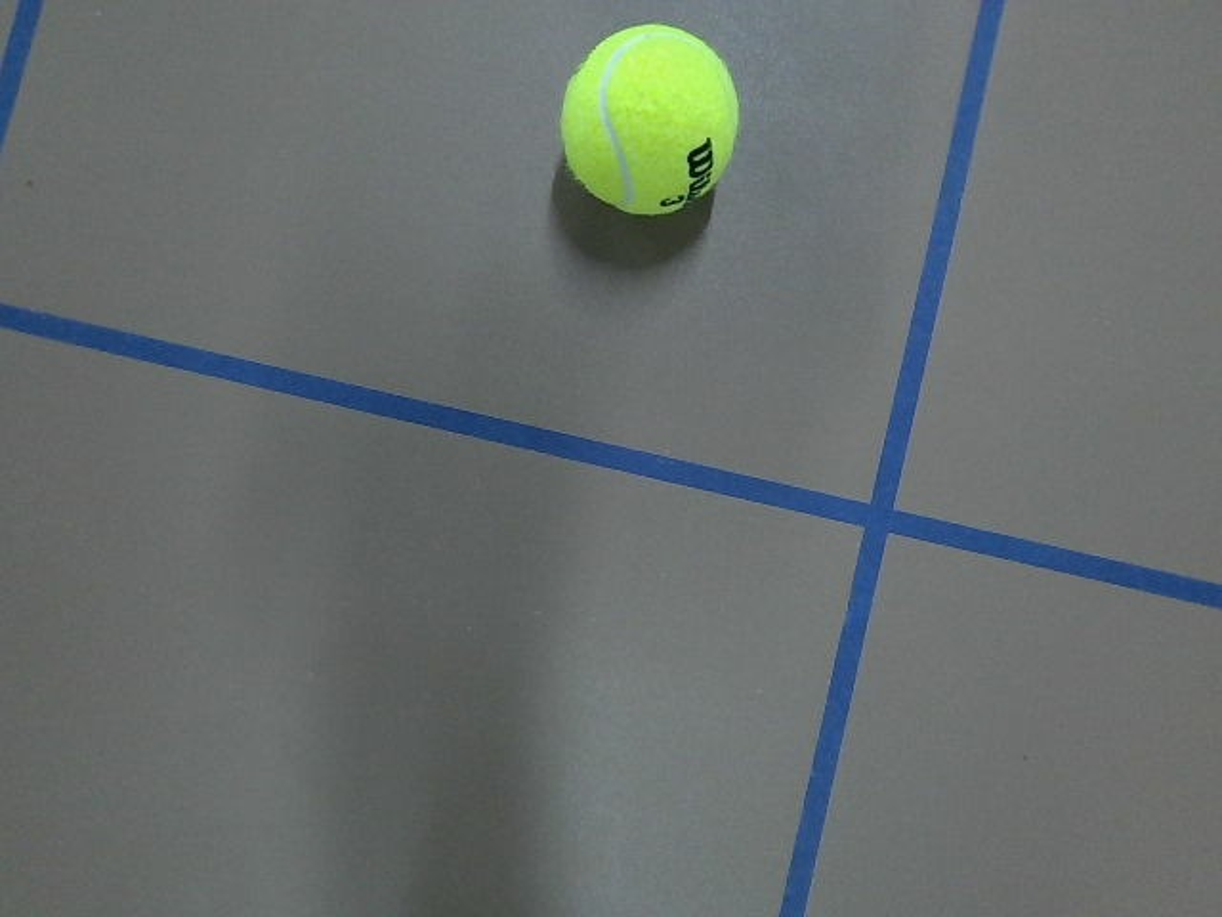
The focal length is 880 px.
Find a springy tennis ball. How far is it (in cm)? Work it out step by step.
Pixel: (652, 100)
Opposite edges: (562, 119), (737, 119)
Size in pixels = 737 − 562 = 175 px
Real size ≈ 6.5 cm
Distance from the camera = focal length × real size / size in pixels = 880 × 6.5 / 175 = 32.7 cm
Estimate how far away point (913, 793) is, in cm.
36.8
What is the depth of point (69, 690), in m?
0.363
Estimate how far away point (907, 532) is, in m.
0.373
